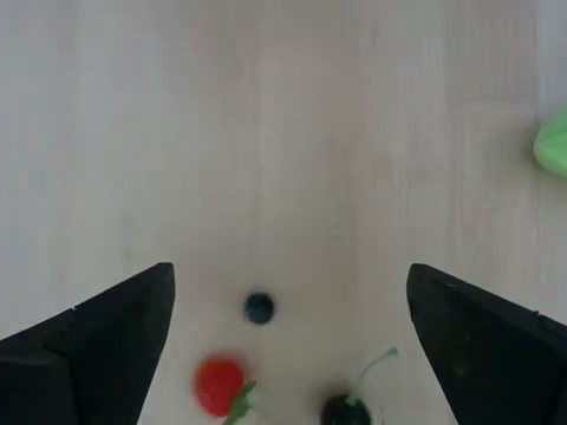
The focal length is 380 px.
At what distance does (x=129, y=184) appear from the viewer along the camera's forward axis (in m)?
0.182

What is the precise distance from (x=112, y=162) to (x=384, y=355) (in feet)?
0.534

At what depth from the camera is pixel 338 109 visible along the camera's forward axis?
191 millimetres

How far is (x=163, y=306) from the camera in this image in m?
0.094

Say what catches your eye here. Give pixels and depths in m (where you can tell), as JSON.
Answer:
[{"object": "stemmed dark berry", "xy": [345, 410]}, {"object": "red berry", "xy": [220, 381], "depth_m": 0.172}, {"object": "tiny dark blue berry", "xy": [258, 308], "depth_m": 0.183}]

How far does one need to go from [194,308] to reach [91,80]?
4.85 inches

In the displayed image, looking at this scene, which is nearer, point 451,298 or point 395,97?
point 451,298

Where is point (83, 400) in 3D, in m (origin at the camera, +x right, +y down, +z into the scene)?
(-0.033, 0.031, 0.060)

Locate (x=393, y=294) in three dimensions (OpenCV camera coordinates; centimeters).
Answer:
(5.3, 4.0, 19.0)

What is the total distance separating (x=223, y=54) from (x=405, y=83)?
3.60 inches

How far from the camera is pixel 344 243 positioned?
0.620 feet

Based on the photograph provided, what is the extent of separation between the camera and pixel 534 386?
0.215 feet

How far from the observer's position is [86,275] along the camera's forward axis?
179 mm

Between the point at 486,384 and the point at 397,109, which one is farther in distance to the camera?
the point at 397,109

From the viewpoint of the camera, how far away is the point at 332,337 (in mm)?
187

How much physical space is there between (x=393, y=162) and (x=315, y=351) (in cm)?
10.0

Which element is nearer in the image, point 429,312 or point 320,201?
point 429,312

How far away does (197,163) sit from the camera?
0.185m
